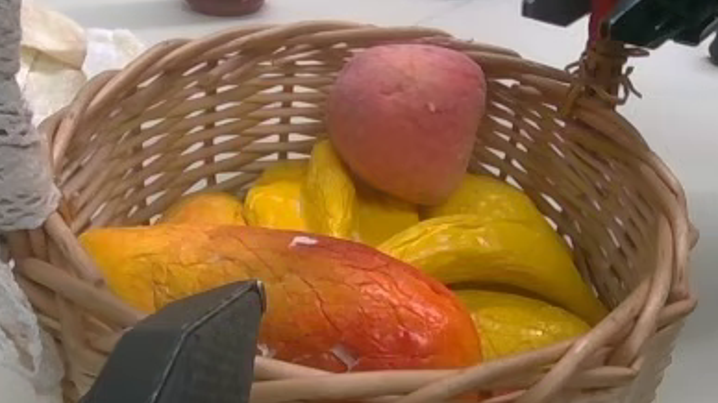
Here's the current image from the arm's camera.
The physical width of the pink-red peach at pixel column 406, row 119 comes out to 6 centimeters.
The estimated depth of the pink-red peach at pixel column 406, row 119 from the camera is 26 centimeters.
